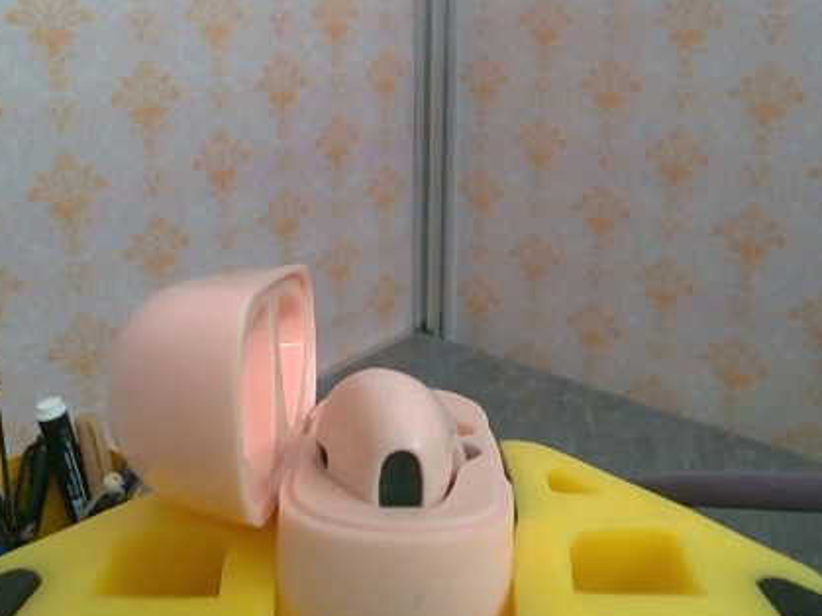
The estimated width of the pink earbud is 1.3 centimetres.
The distance from the pink charging case at (391, 589) to the pink earbud at (387, 442) is 1.1 centimetres.
From where the picture was taken, the pink earbud is about 6.3 centimetres away.
